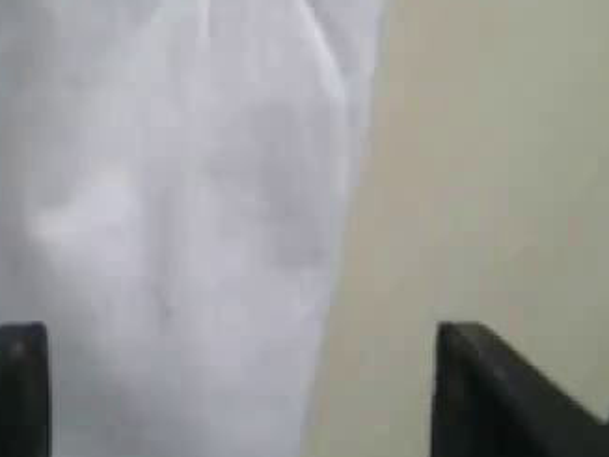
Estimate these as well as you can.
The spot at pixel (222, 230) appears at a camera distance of one hundred ninety millimetres.
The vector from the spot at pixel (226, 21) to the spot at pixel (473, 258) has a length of seventy-nine millimetres.
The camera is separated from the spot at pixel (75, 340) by one hundred eighty-two millimetres.
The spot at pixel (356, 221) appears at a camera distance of two hundred one millimetres.
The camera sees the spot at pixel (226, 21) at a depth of one hundred eighty millimetres.
